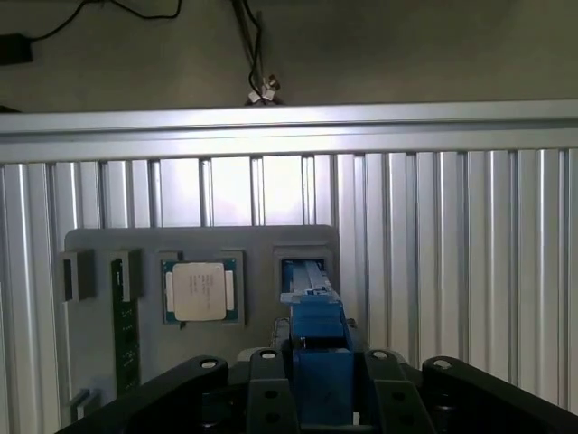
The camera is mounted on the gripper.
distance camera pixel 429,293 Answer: 28 cm
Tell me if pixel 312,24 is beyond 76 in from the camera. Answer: No
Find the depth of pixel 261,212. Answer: 27 cm
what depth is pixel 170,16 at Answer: 108 cm
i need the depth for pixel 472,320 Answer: 28 cm
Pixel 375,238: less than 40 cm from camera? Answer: Yes
